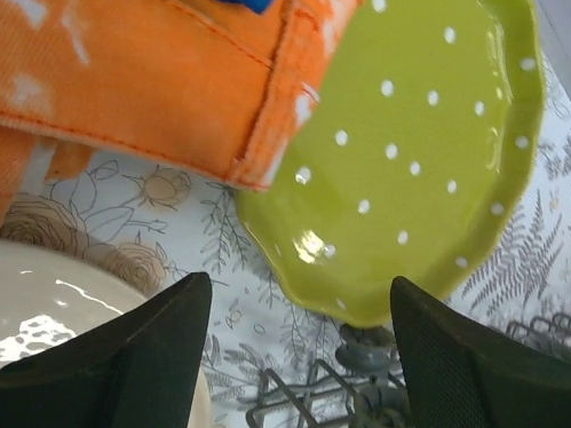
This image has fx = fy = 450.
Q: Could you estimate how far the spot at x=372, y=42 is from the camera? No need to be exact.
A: 21 centimetres
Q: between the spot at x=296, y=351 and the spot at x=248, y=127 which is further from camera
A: the spot at x=296, y=351
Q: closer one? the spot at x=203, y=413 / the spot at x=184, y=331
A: the spot at x=184, y=331
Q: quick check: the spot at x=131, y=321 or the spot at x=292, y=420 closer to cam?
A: the spot at x=131, y=321
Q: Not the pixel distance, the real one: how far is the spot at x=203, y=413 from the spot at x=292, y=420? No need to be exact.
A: 7 centimetres
